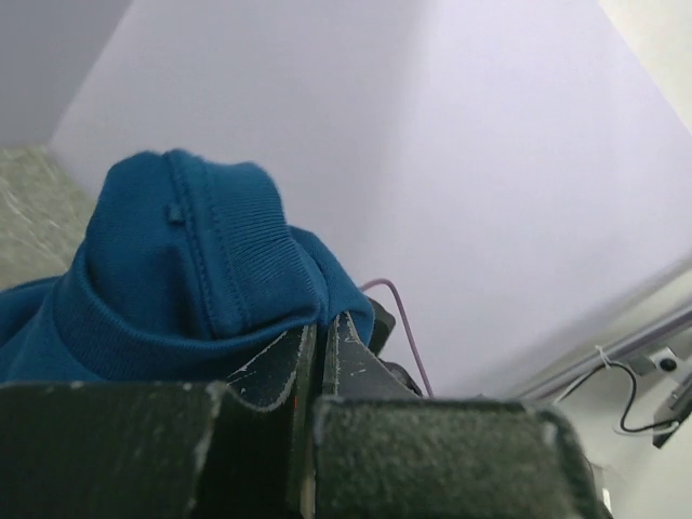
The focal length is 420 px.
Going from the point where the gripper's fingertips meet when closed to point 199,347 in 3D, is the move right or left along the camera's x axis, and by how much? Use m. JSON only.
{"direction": "left", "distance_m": 0.033}

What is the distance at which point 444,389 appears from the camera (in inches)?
34.98

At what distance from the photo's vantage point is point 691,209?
0.69m

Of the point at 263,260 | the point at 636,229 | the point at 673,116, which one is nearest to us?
the point at 263,260

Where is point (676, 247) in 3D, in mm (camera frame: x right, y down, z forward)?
(570, -26, 718)

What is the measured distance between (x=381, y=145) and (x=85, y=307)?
67.1 cm

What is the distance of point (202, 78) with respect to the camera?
0.75m

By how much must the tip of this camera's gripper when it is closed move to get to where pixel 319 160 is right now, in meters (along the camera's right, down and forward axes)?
(-0.039, -0.200, 0.611)

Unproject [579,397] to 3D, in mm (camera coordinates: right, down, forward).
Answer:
(483, 278, 864)

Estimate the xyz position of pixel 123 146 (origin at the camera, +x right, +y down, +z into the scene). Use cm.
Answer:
(-43.3, -22.7, 82.4)

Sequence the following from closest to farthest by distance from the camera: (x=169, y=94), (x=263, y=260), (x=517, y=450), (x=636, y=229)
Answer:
(x=517, y=450) → (x=263, y=260) → (x=636, y=229) → (x=169, y=94)

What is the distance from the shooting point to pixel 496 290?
0.79 metres

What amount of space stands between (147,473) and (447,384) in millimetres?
917

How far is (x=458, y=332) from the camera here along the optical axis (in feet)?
2.75

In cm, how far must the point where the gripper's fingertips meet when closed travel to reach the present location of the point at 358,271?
67.6

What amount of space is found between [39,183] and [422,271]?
734 mm

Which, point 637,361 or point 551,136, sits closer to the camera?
point 551,136

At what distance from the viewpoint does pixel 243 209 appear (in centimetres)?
13.0

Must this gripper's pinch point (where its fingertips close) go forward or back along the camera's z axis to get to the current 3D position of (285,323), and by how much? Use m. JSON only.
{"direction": "back", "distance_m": 0.028}

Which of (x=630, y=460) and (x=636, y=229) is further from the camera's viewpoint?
(x=630, y=460)

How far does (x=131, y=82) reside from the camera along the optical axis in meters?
0.78

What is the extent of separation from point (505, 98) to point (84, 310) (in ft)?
2.33

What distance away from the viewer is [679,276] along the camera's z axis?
0.73 meters

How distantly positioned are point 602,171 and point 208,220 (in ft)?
2.46

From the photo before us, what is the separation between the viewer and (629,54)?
2.083 ft

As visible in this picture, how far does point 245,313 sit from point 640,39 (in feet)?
2.68

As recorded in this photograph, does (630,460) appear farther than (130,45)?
Yes
